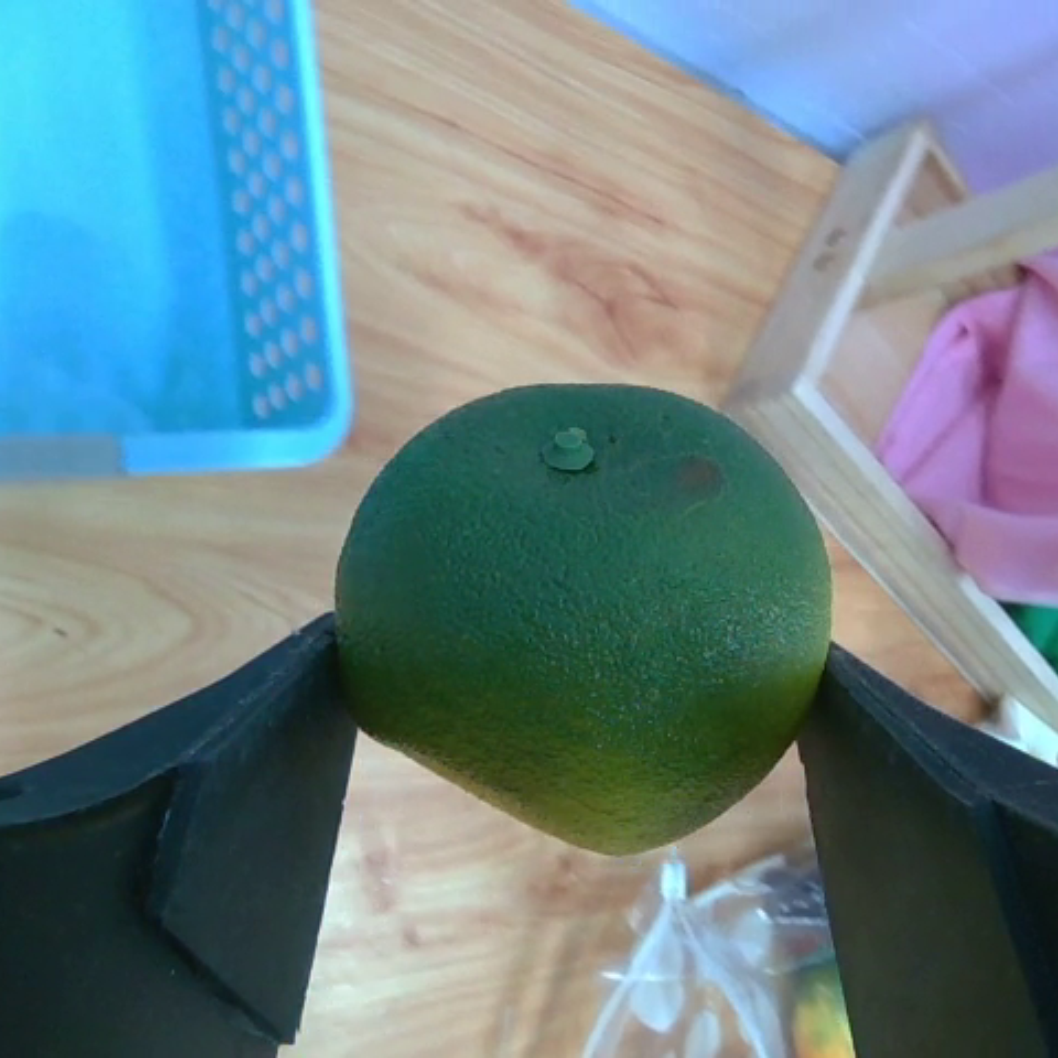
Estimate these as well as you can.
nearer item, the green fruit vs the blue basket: The green fruit
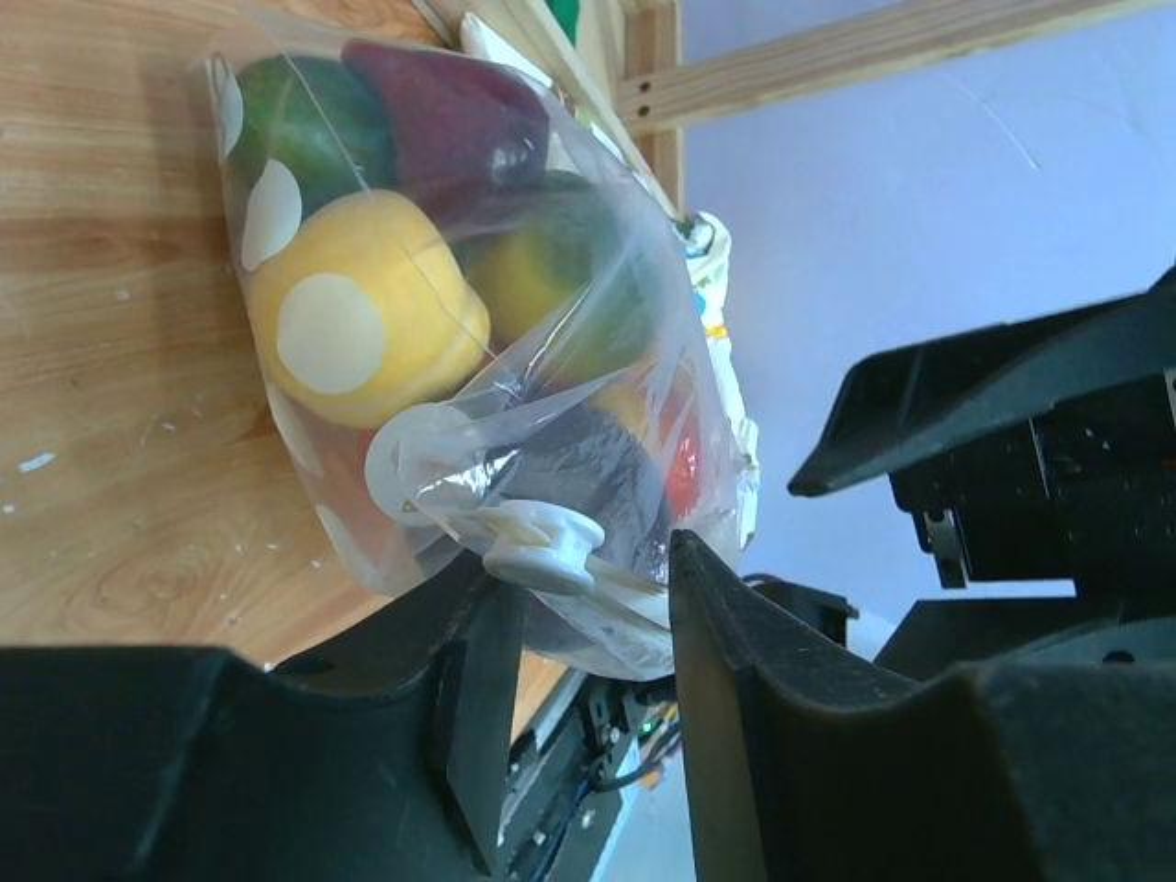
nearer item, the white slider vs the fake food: The white slider
